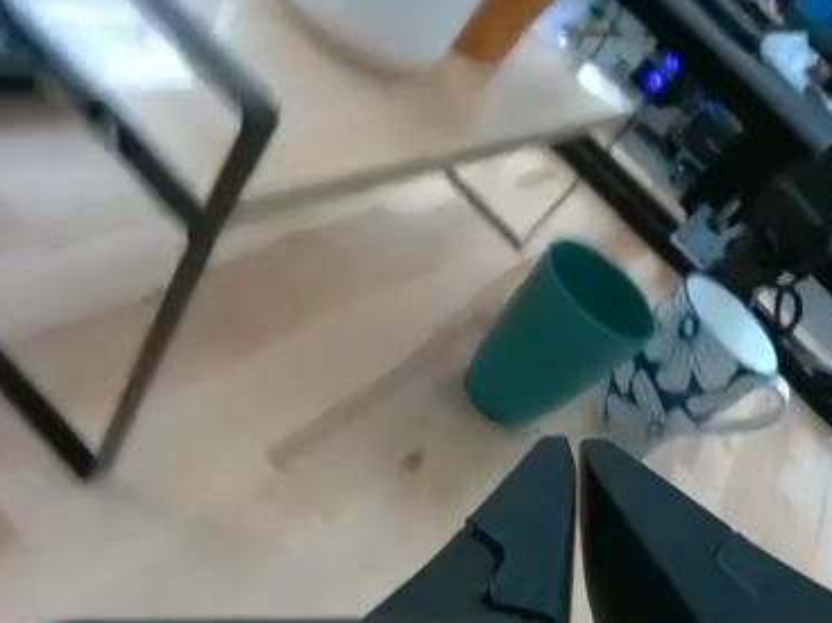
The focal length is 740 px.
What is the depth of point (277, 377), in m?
0.33
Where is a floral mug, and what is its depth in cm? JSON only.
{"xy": [701, 365], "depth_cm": 46.2}
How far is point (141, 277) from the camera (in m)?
0.32
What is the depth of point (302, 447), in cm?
31.0
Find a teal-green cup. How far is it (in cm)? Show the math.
Pixel: (576, 322)
Edge pixels: (508, 306), (600, 380)
Size in pixels = √((600 − 508)² + (380 − 306)²) = 118 px
Actual size ≈ 6.3 cm
Distance = focal length × actual size / size in pixels = 740 × 6.3 / 118 = 39.5 cm
